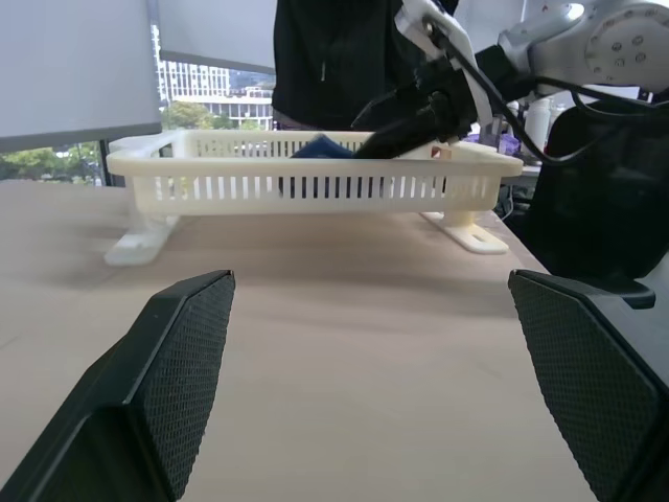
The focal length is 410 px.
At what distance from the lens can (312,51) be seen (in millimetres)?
925

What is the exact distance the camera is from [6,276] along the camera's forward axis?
30.3cm

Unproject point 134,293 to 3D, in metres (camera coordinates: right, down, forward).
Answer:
(-0.141, 0.030, 0.291)

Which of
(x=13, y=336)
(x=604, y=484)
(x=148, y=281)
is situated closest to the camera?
(x=604, y=484)

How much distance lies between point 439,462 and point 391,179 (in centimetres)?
22.5

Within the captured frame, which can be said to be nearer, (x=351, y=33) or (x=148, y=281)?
(x=148, y=281)

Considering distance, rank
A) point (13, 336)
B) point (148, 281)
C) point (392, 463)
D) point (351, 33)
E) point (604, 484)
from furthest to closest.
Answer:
point (351, 33) → point (148, 281) → point (13, 336) → point (392, 463) → point (604, 484)

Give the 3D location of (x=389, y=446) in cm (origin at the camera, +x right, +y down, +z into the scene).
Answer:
(2.3, 8.2, 17.2)

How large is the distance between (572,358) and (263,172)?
10.72 inches

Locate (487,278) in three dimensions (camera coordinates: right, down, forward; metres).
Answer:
(0.127, 0.023, 0.340)

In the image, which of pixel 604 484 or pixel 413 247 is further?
pixel 413 247

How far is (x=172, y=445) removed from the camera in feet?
0.22

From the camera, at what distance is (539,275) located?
92 millimetres

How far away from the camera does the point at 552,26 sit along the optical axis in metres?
0.29

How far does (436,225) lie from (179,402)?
16.64 inches

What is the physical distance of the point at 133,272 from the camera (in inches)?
12.67

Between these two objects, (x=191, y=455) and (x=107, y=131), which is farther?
(x=107, y=131)

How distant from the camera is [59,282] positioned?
298 millimetres

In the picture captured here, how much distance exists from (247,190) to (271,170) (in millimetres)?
26

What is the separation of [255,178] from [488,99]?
18.6 cm

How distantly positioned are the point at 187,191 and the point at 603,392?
0.996 feet

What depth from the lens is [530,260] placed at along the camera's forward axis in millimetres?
378

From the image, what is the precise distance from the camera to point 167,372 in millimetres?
66
